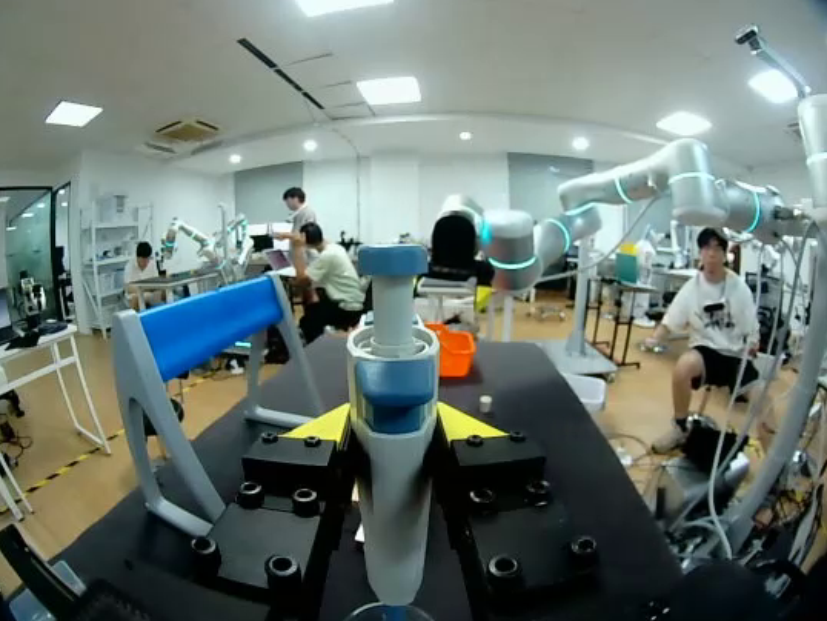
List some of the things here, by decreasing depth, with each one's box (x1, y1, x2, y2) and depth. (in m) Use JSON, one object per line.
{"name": "white desk", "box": [129, 271, 223, 310], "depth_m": 3.236}
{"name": "white plastic bin", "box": [563, 374, 607, 412], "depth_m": 1.575}
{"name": "orange plastic bin", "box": [426, 323, 477, 378], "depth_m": 0.834}

